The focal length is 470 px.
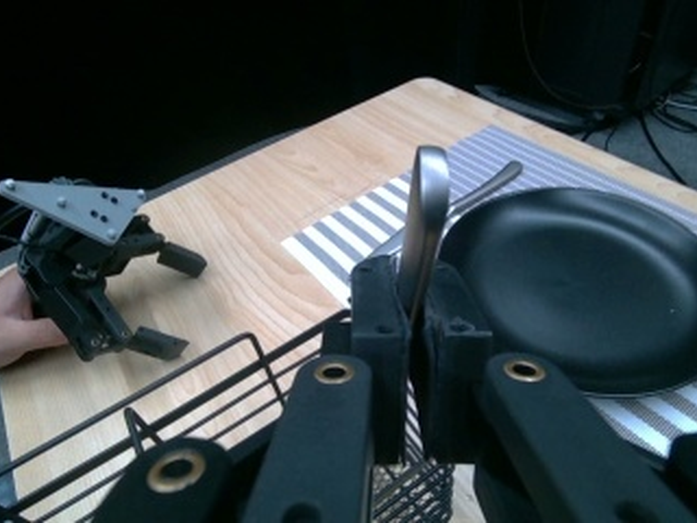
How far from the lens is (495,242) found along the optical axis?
412 millimetres

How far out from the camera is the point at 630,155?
1530 millimetres

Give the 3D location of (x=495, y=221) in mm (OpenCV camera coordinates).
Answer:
(132, -36, 420)

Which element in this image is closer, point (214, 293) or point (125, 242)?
point (125, 242)

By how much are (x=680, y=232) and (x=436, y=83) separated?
0.392m

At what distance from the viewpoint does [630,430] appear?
296 millimetres

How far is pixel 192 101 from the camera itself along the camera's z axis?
1293mm

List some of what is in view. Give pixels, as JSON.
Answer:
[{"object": "utensil", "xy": [425, 229]}]

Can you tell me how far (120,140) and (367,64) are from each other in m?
0.831

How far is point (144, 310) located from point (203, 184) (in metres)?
0.186

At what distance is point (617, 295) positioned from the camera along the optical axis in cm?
35.9

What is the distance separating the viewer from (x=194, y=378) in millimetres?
366

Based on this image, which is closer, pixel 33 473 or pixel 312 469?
pixel 312 469

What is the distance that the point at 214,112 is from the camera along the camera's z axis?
53.09 inches

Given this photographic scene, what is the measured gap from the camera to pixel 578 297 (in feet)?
1.194

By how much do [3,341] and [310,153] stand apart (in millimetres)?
356

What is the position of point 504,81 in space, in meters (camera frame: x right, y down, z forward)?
(0.566, -0.653, 1.697)

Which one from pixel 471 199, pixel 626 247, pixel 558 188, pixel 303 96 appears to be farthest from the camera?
pixel 303 96
